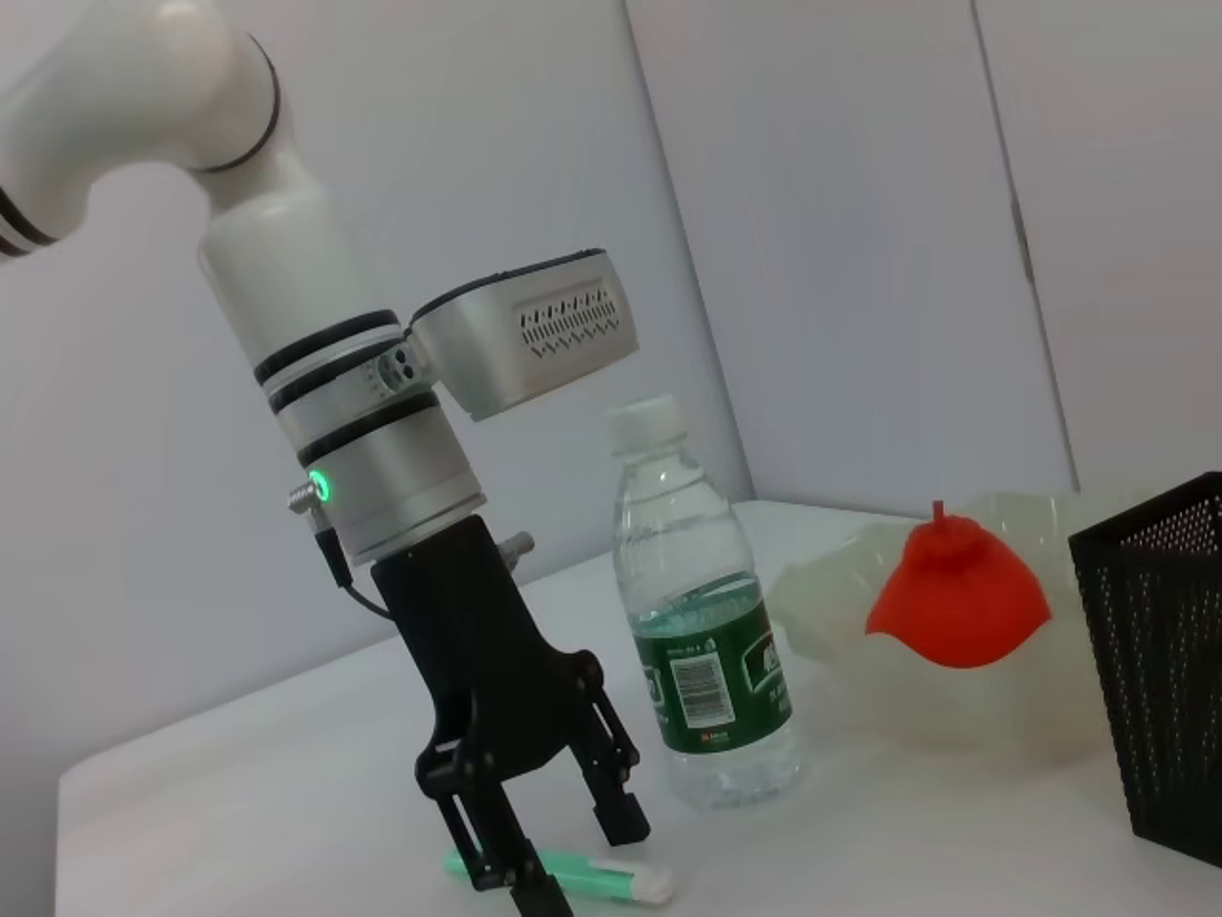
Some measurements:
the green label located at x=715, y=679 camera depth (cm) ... 48.1
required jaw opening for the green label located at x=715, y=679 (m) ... 0.057
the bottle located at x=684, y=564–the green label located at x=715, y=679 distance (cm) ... 4.9
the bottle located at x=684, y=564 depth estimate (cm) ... 48.0
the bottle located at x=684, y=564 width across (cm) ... 5.7
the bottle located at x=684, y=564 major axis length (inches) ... 6.9
